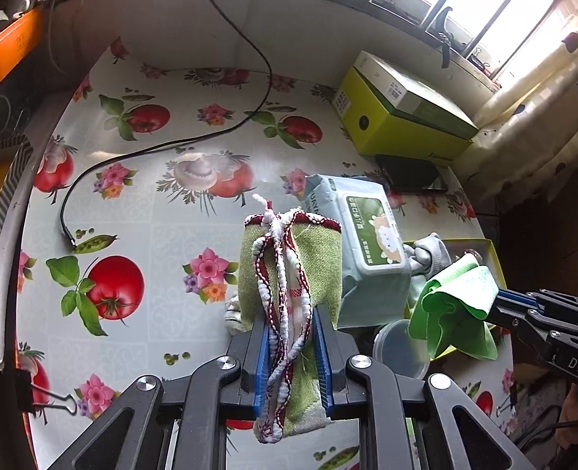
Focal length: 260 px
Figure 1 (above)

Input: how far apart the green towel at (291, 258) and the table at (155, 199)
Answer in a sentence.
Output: Going straight from the green towel at (291, 258) to the table at (155, 199) covers 9.1 in.
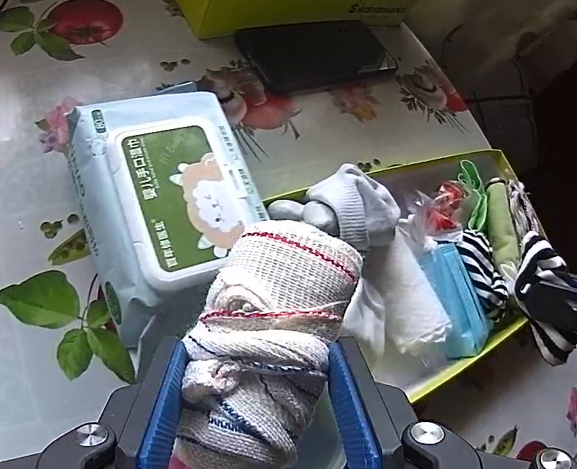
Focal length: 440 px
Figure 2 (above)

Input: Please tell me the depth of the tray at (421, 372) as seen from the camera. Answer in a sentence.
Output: From the lens, the tray at (421, 372) is about 12.1 in away.
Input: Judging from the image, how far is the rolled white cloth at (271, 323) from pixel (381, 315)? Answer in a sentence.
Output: Taking depth into account, the rolled white cloth at (271, 323) and pixel (381, 315) are 6.9 in apart.
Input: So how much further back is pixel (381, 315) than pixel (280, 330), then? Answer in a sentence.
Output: From the viewpoint, pixel (381, 315) is farther than pixel (280, 330) by approximately 6.3 in.
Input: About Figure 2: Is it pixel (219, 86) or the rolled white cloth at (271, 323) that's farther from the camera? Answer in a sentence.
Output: Between pixel (219, 86) and the rolled white cloth at (271, 323), the more distant from the lens is pixel (219, 86).
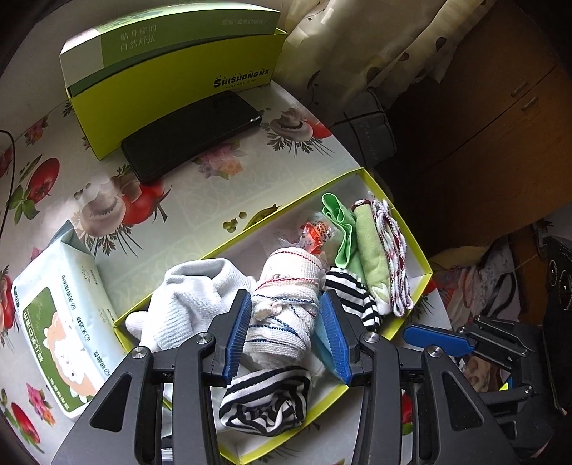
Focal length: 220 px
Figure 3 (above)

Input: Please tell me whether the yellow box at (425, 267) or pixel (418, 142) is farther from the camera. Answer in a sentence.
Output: Of the yellow box at (425, 267) and pixel (418, 142), the one farther from the camera is pixel (418, 142).
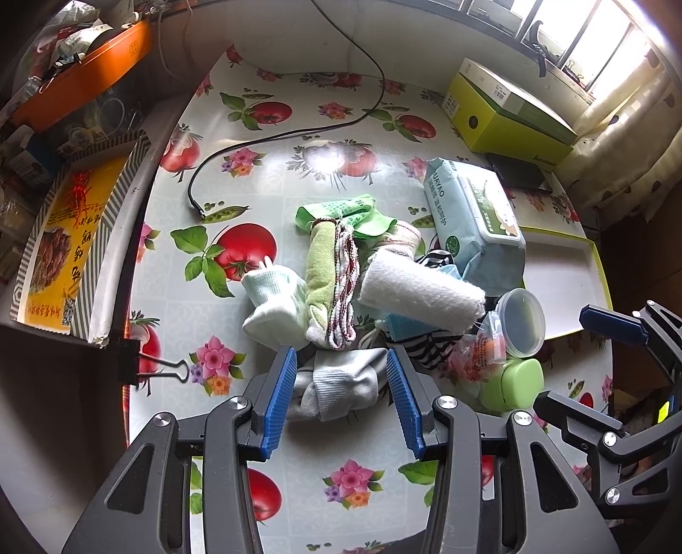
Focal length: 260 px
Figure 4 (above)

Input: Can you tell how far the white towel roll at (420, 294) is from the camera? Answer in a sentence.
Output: The white towel roll at (420, 294) has a depth from the camera of 7.9 in.
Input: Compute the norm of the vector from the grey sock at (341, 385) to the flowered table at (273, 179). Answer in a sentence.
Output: distance from the grey sock at (341, 385) to the flowered table at (273, 179) is roughly 9.8 in
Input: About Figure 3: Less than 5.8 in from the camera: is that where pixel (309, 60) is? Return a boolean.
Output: false
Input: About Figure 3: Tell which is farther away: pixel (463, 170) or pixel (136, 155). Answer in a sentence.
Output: Ranking pixel (463, 170) and pixel (136, 155) by depth, the farther comes out as pixel (463, 170).
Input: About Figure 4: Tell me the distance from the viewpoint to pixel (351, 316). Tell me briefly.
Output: The distance from the camera to pixel (351, 316) is 8.1 in.
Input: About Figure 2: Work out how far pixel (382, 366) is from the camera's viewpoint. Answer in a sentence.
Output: The distance from the camera to pixel (382, 366) comes out to 11.7 in.
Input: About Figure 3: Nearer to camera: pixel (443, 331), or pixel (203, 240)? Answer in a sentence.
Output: Pixel (443, 331) and pixel (203, 240) differ in depth, and the closer of them is pixel (443, 331).
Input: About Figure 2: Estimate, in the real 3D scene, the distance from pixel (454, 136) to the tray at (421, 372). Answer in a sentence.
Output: Measured in 3D, the distance from pixel (454, 136) to the tray at (421, 372) is 10.1 in.
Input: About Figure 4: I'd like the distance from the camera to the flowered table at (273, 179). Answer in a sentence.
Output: The distance between the lens and the flowered table at (273, 179) is 11.8 in.
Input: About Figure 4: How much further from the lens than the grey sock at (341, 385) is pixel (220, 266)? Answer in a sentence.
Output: Relative to the camera, pixel (220, 266) is deeper than the grey sock at (341, 385) by 2.6 in.
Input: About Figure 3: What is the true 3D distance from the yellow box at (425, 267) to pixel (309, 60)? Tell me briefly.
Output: Straight-line distance, the yellow box at (425, 267) to pixel (309, 60): 13.4 in.
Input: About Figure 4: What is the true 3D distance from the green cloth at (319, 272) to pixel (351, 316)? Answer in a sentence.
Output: distance from the green cloth at (319, 272) to pixel (351, 316) is roughly 1.7 in
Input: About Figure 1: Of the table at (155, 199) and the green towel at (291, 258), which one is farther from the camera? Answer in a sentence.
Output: Of the green towel at (291, 258) and the table at (155, 199), the one farther from the camera is the table.
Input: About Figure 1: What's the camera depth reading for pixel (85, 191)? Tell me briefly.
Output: Pixel (85, 191) sits 9.7 in from the camera.
